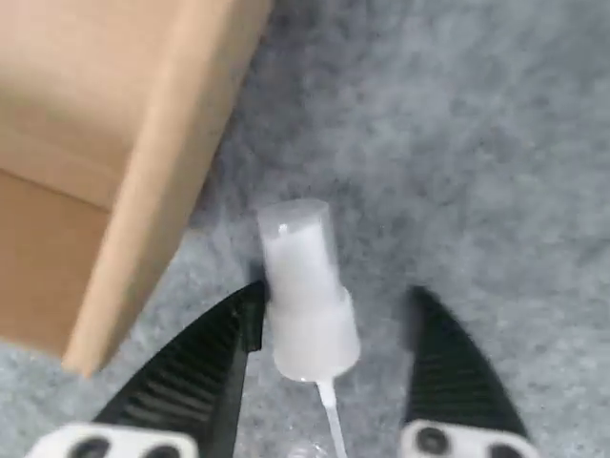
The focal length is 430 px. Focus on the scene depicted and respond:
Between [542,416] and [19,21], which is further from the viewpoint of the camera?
[542,416]

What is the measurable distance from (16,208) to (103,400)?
0.234ft

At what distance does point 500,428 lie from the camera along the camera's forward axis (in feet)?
0.263

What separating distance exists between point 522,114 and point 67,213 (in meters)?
0.113

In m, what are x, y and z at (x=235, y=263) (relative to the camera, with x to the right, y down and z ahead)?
(-0.022, 0.010, 0.120)

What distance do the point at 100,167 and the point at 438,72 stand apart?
0.086 meters

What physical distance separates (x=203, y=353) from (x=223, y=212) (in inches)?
1.43

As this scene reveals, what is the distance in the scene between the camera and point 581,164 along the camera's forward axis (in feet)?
0.363

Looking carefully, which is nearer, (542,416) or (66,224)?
(66,224)

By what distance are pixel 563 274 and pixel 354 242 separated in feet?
0.199

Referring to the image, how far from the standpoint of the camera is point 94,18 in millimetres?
96

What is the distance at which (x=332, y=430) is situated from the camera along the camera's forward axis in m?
0.143

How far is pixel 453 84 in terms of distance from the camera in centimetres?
10.3

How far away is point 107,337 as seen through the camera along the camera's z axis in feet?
0.210

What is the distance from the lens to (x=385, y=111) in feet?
0.345

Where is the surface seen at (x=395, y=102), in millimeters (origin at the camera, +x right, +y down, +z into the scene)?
(20, -31, 104)

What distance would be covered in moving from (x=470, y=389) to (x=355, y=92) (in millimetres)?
71

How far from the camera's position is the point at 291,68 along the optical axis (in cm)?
10.1

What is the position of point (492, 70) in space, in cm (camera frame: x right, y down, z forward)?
(4.2, -3.8, 10.2)

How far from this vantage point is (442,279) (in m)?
0.123
